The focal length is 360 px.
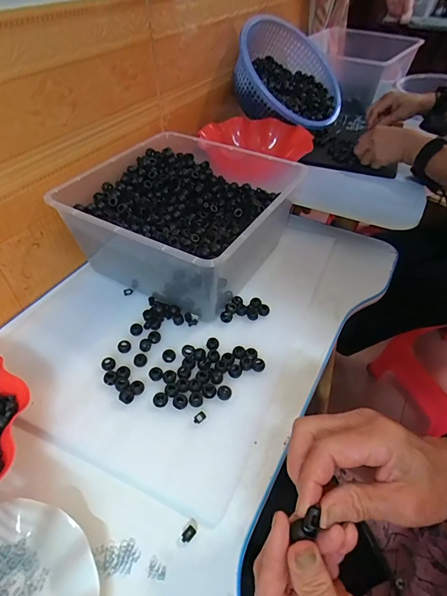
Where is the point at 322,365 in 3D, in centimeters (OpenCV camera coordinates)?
(13.5, 9.2, 48.8)

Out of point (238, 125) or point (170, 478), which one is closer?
point (170, 478)

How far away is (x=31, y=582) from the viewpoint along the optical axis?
322mm

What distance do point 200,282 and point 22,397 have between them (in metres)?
0.244

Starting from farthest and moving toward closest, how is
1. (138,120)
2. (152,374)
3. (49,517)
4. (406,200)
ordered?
(406,200), (138,120), (152,374), (49,517)

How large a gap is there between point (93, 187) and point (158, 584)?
0.534 m

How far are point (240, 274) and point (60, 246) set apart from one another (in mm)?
299

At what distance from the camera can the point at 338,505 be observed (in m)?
0.238

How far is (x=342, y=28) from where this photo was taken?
1220mm

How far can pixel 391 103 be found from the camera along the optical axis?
0.753 m

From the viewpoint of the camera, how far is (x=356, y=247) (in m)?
0.679

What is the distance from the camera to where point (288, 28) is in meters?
0.901

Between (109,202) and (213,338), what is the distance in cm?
27.9

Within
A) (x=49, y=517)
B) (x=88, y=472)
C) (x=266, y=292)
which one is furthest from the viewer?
(x=266, y=292)

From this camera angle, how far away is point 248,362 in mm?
477

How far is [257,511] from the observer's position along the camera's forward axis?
0.367 metres

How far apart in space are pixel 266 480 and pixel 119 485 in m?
0.158

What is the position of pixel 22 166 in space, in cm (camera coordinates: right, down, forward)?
(-26.9, -17.7, 48.1)

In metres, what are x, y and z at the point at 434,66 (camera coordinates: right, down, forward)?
(0.585, -0.639, 0.993)

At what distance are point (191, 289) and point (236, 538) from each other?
29.4 cm

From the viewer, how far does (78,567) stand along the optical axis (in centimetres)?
32.3
